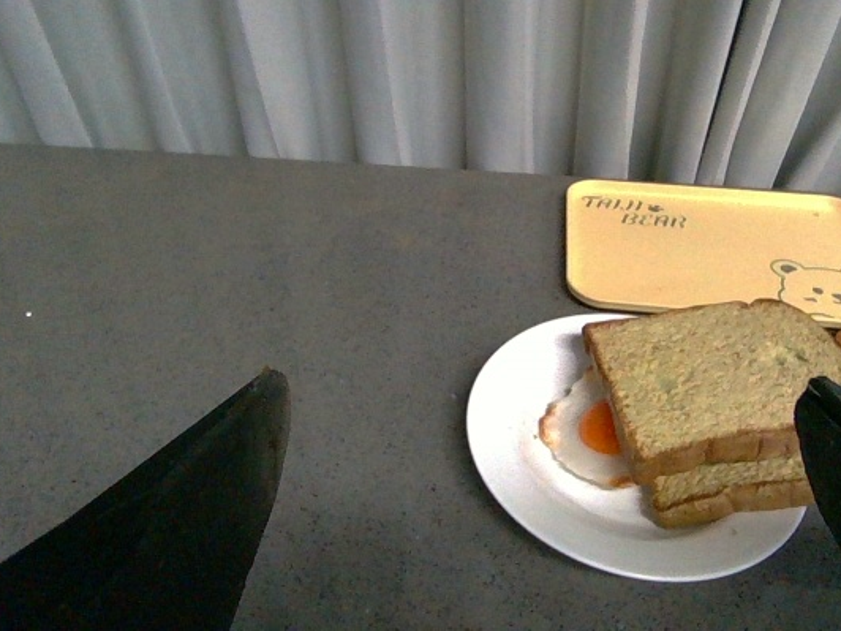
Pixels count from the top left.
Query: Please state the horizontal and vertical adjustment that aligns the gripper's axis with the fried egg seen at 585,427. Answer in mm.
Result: 56 mm to the right, 214 mm down.
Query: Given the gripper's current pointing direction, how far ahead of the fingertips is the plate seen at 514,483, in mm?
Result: About 161 mm.
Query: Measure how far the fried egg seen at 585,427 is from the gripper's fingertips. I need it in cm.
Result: About 30.3 cm.
